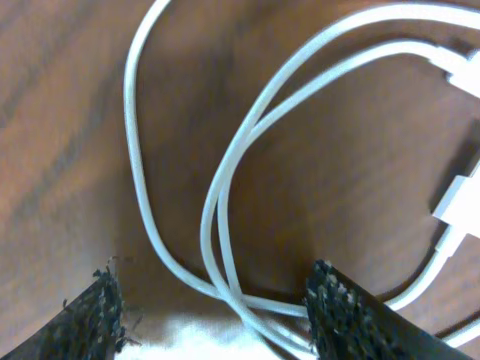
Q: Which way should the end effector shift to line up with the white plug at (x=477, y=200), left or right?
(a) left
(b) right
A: (b)
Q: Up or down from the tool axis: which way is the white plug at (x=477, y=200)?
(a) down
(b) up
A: (b)
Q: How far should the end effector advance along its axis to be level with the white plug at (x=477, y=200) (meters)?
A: 0.007 m
